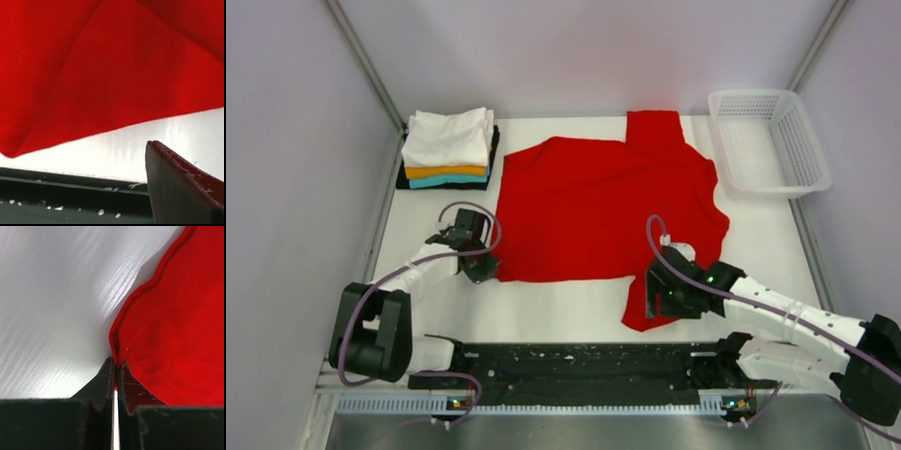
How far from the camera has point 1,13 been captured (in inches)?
6.15

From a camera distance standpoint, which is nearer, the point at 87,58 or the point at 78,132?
the point at 87,58

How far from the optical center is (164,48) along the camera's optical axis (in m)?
0.16

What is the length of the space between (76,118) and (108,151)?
28mm

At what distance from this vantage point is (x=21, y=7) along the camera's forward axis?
0.15 metres

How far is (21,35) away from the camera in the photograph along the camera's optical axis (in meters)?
0.16

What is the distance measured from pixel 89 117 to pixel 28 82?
3.5 centimetres

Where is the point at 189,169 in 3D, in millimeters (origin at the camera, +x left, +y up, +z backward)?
(-23, -17, -112)

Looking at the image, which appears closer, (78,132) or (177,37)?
(177,37)

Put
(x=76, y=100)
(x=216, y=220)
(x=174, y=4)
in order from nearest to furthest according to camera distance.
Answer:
(x=216, y=220), (x=174, y=4), (x=76, y=100)

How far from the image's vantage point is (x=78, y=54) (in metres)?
0.17

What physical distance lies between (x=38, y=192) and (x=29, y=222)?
0.03 m

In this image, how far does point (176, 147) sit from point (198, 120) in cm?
1.9

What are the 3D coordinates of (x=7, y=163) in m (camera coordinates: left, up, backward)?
(0.061, -0.030, -0.208)

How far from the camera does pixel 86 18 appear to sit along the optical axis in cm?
15.6

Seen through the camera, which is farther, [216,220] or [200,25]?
[200,25]

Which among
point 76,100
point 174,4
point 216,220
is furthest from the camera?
point 76,100

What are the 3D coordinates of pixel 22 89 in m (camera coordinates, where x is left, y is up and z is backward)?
(0.045, 0.011, -0.176)

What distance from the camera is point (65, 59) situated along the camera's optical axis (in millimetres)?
167

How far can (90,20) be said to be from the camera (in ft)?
0.51

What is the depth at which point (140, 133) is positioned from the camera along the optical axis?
0.627 ft

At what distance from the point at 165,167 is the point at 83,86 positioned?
2.76 inches

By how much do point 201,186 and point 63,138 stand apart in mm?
105
